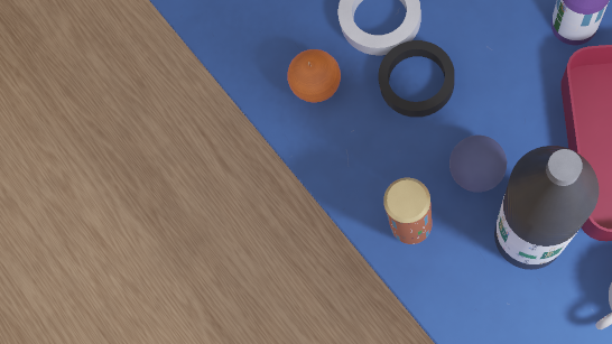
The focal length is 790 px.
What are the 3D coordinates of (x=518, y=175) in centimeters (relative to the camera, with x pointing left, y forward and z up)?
(-20.7, 75.8, -0.3)

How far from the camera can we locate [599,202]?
0.976 metres

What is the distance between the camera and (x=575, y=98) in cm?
101.9

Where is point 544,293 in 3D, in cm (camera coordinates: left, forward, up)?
(-29.5, 96.0, -15.0)

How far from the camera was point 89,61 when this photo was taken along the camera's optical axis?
197.9cm

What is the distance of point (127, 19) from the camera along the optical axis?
199.5 centimetres

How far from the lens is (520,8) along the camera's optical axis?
1071 mm

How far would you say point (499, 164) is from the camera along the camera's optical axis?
3.127 ft

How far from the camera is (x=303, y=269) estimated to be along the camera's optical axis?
1.746 meters

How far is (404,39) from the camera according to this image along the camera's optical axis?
1.061 metres

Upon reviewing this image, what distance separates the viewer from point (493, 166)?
94.9 centimetres
